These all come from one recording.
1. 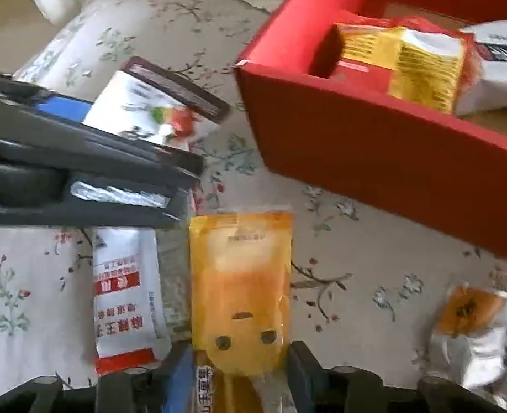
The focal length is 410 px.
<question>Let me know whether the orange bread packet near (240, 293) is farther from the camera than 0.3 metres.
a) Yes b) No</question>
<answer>b</answer>
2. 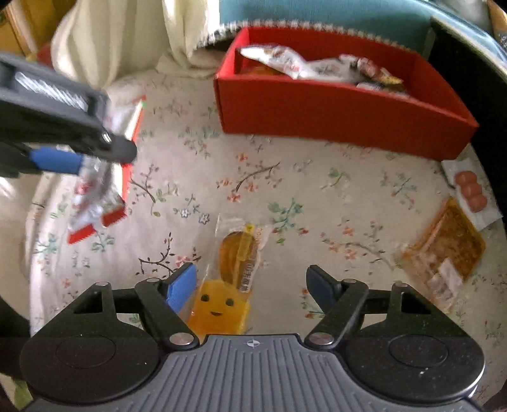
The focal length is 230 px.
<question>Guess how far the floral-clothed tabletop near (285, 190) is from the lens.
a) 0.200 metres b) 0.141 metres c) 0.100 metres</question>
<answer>a</answer>
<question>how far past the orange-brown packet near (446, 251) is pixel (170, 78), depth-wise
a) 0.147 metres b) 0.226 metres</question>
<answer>a</answer>
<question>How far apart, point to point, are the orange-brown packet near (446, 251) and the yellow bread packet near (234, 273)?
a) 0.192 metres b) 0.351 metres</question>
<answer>a</answer>
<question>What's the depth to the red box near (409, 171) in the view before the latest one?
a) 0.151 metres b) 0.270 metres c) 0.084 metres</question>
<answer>a</answer>
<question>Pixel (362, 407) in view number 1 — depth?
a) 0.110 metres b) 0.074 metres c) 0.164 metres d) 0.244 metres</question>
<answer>b</answer>
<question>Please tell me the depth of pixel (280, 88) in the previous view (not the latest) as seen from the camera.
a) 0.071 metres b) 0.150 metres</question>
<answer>b</answer>
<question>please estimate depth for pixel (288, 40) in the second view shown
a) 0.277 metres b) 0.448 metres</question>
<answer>a</answer>
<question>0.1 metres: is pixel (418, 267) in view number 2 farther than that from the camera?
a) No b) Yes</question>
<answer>b</answer>
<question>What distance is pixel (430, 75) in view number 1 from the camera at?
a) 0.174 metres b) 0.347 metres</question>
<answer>a</answer>
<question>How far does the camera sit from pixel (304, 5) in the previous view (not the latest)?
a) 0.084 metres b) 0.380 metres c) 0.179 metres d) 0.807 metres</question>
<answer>c</answer>
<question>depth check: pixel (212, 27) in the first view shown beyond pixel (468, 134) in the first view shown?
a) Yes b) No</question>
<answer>a</answer>
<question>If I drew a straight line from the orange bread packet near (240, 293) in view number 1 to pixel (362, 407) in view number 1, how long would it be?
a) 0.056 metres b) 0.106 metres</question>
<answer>a</answer>
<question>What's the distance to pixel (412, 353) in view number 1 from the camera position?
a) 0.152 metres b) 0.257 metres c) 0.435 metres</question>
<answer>a</answer>
